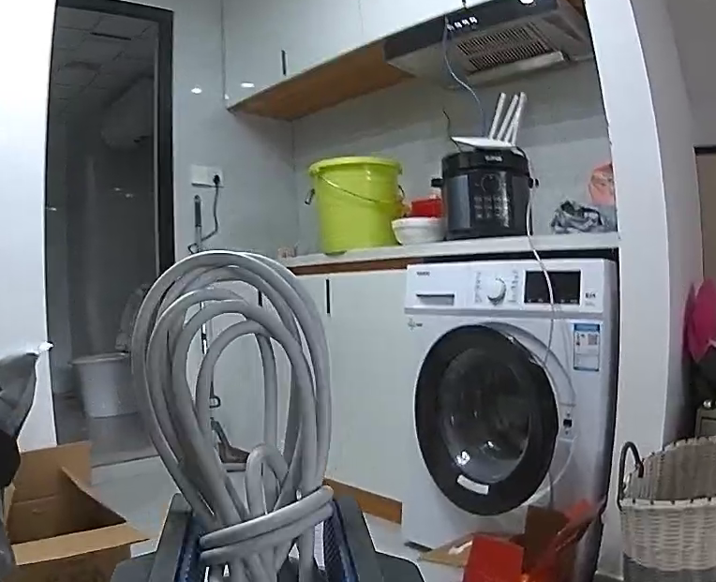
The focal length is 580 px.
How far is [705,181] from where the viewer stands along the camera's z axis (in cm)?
153.9

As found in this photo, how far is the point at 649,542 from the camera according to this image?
2.967ft

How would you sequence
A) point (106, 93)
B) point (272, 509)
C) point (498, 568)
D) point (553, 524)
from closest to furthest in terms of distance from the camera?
point (272, 509), point (498, 568), point (553, 524), point (106, 93)

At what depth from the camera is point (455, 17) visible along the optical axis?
5.701 ft

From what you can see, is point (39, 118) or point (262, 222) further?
point (262, 222)

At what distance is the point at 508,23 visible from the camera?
1652 mm

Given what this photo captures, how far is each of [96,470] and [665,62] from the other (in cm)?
255.3

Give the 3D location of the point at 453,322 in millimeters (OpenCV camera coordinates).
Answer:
(251, 80, 1501)

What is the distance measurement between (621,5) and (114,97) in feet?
6.729

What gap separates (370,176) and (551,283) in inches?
32.38

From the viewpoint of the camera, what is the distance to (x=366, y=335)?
1854mm

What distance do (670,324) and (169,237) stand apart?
1.986m

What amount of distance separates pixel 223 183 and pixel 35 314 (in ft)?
4.404

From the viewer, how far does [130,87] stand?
2.356 metres

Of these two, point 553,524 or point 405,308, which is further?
point 405,308

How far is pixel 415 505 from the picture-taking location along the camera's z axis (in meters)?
1.588

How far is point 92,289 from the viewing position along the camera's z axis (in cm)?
223.9

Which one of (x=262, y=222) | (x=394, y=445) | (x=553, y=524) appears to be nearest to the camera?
(x=553, y=524)

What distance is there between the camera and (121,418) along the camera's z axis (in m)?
2.322

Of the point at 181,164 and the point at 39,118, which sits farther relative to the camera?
the point at 181,164

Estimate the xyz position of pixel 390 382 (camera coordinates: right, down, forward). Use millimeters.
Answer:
(103, 283, 1780)

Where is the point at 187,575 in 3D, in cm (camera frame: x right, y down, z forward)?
(-2.8, 4.8, 8.6)

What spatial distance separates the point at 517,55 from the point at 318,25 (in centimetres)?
79.7
